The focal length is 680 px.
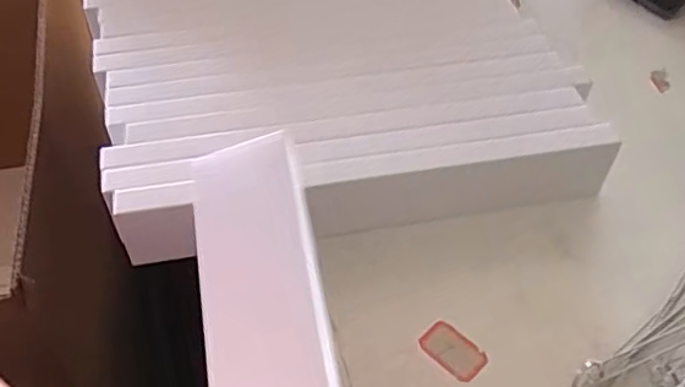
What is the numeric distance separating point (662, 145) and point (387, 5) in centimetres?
26.4

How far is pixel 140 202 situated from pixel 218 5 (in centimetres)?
29.0

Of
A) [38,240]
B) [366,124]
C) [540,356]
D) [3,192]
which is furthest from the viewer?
[3,192]

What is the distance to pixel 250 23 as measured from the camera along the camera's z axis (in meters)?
0.636

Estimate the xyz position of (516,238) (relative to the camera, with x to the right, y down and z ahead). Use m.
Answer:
(0.111, 0.029, 0.436)

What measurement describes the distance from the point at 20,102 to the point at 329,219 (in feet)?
2.657

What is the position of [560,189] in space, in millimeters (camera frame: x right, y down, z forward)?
(144, -3, 452)

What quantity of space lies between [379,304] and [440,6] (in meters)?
0.303

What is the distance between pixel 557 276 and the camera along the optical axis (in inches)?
16.47

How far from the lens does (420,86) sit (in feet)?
2.005

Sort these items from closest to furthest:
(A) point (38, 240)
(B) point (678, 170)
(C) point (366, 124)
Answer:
(B) point (678, 170)
(A) point (38, 240)
(C) point (366, 124)

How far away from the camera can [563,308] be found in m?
0.404

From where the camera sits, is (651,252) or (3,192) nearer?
(651,252)

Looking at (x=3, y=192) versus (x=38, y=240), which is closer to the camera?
(x=38, y=240)

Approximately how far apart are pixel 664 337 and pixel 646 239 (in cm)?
7.6

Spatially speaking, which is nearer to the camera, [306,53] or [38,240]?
[38,240]

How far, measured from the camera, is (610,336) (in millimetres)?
391

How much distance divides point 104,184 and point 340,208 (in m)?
0.140

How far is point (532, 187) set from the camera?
0.445m

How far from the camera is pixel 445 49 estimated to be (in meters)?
0.602

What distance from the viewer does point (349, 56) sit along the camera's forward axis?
64.0 cm

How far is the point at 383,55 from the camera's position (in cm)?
63.2

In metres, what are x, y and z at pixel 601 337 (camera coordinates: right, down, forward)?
(0.148, 0.082, 0.390)
